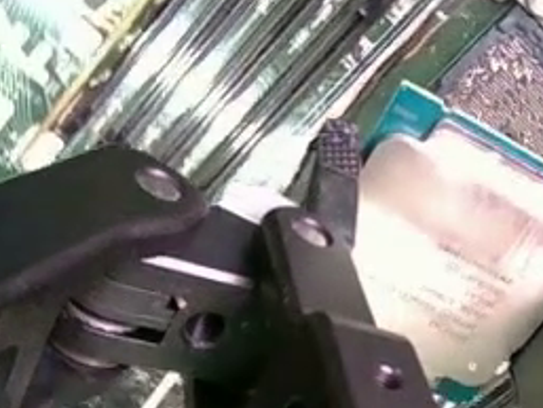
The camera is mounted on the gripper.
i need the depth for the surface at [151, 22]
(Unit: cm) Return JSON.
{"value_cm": 18.2}
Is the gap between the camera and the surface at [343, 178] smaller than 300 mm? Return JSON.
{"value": true}
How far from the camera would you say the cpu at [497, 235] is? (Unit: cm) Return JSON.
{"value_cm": 13.8}
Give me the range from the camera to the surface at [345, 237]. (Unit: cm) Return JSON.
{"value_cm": 11.9}
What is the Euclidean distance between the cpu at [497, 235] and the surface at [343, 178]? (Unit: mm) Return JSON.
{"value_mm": 29}
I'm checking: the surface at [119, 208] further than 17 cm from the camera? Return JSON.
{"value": false}
